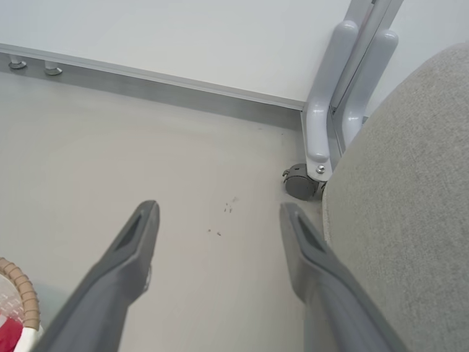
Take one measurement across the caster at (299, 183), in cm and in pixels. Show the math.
Actual size ≈ 6.0 cm
Endpoints: (289, 169), (310, 197)
Size in the image = sqrt((310 - 289)^2 + (197 - 169)^2) = 35 px
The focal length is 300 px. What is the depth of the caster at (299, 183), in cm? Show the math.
Depth = focal length * actual size / size in the image = 300 * 6.0 / 35 = 51.4 cm
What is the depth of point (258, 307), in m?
0.389
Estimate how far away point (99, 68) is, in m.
0.626
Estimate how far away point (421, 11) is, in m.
0.460
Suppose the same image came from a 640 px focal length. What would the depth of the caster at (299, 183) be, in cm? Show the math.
Depth = focal length * actual size / size in the image = 640 * 6.0 / 35 = 109.7 cm
